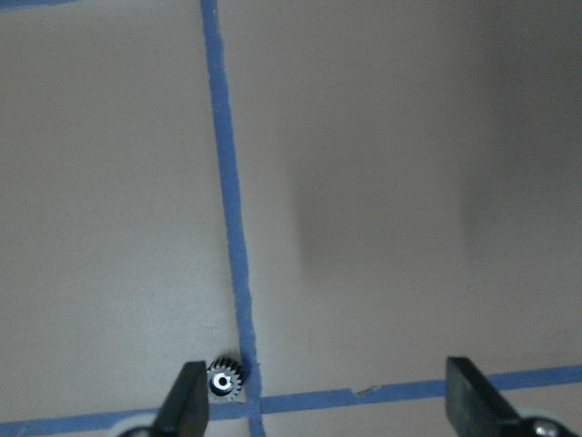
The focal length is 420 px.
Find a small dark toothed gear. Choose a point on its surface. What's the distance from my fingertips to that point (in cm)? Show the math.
Where the fingertips would meet: at (323, 371), depth ≈ 16.0 cm
Small dark toothed gear: at (225, 370), depth ≈ 23.4 cm
Ahead = object depth − fingertip depth = 23.4 − 16.0 = 7.4 cm
Right of the fingertips ≈ -4.9 cm
Down from the fingertips ≈ 2.7 cm
Straight-line distance = √(ahead² + right² + down²) = √(7.4² + (-4.9)² + 2.7²) = 9.3 cm
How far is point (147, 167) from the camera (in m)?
0.234
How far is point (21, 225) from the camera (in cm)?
24.0
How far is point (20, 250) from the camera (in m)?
0.241
